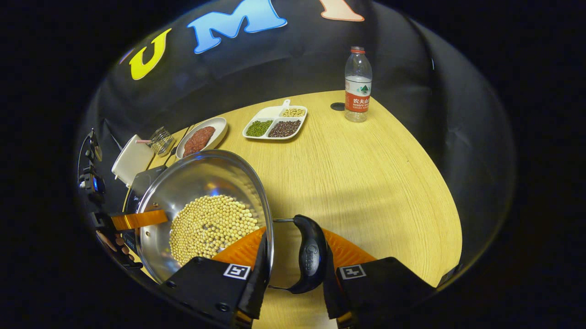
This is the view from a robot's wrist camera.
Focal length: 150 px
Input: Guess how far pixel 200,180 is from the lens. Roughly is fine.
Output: 0.22 meters or so.
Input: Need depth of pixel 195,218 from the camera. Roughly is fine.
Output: Roughly 0.20 meters.
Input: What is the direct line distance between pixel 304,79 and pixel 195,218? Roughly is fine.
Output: About 0.58 meters apart.
